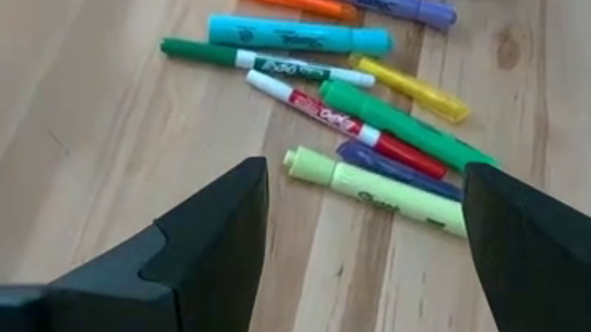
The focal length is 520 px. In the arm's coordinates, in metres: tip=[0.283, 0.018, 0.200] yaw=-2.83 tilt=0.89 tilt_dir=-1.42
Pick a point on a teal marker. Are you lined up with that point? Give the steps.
Teal marker: pixel (177, 47)
Going straight down, the gripper lands at: (276, 315)
Error right in the picture ≈ -0.073 m
Error up in the picture ≈ 0.152 m
Picture right, in the arm's axes = (cos(yaw), sin(yaw)) = (cos(-2.83), sin(-2.83)) = (-0.952, -0.307)
Picture up, in the arm's axes = (-sin(yaw), cos(yaw)) = (0.307, -0.952)
Move = error right × picture right + error up × picture up = -0.073 × (-0.952, -0.307) + 0.152 × (0.307, -0.952) = (0.116, -0.122) m
Target = tip + move = (0.283, 0.018) + (0.116, -0.122) = (0.399, -0.104) m
Length of the move = √(0.116² + (-0.122)²) = 0.168 m
Lined up (within 0.02 m)? 0.168 ≥ 0.02, so no
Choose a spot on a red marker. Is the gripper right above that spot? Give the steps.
Red marker: pixel (387, 146)
Going straight down, the gripper lands at: (276, 315)
Error right in the picture ≈ 0.062 m
Error up in the picture ≈ 0.098 m
Picture right, in the arm's axes = (cos(yaw), sin(yaw)) = (cos(-2.83), sin(-2.83)) = (-0.952, -0.307)
Picture up, in the arm's axes = (-sin(yaw), cos(yaw)) = (0.307, -0.952)
Move = error right × picture right + error up × picture up = 0.062 × (-0.952, -0.307) + 0.098 × (0.307, -0.952) = (-0.029, -0.112) m
Target = tip + move = (0.283, 0.018) + (-0.029, -0.112) = (0.254, -0.094) m
Length of the move = √((-0.029)² + (-0.112)²) = 0.116 m
Lined up (within 0.02 m)? 0.116 ≥ 0.02, so no
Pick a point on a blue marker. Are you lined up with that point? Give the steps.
Blue marker: pixel (249, 31)
Going straight down, the gripper lands at: (276, 315)
Error right in the picture ≈ -0.029 m
Error up in the picture ≈ 0.165 m
Picture right, in the arm's axes = (cos(yaw), sin(yaw)) = (cos(-2.83), sin(-2.83)) = (-0.952, -0.307)
Picture up, in the arm's axes = (-sin(yaw), cos(yaw)) = (0.307, -0.952)
Move = error right × picture right + error up × picture up = -0.029 × (-0.952, -0.307) + 0.165 × (0.307, -0.952) = (0.078, -0.148) m
Target = tip + move = (0.283, 0.018) + (0.078, -0.148) = (0.361, -0.130) m
Length of the move = √(0.078² + (-0.148)²) = 0.167 m
Lined up (within 0.02 m)? 0.167 ≥ 0.02, so no
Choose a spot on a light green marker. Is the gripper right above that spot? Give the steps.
Light green marker: pixel (310, 166)
Going straight down, the gripper lands at: (276, 315)
Error right in the picture ≈ 0.013 m
Error up in the picture ≈ 0.080 m
Picture right, in the arm's axes = (cos(yaw), sin(yaw)) = (cos(-2.83), sin(-2.83)) = (-0.952, -0.307)
Picture up, in the arm's axes = (-sin(yaw), cos(yaw)) = (0.307, -0.952)
Move = error right × picture right + error up × picture up = 0.013 × (-0.952, -0.307) + 0.080 × (0.307, -0.952) = (0.012, -0.080) m
Target = tip + move = (0.283, 0.018) + (0.012, -0.080) = (0.295, -0.062) m
Length of the move = √(0.012² + (-0.080)²) = 0.081 m
Lined up (within 0.02 m)? 0.081 ≥ 0.02, so no
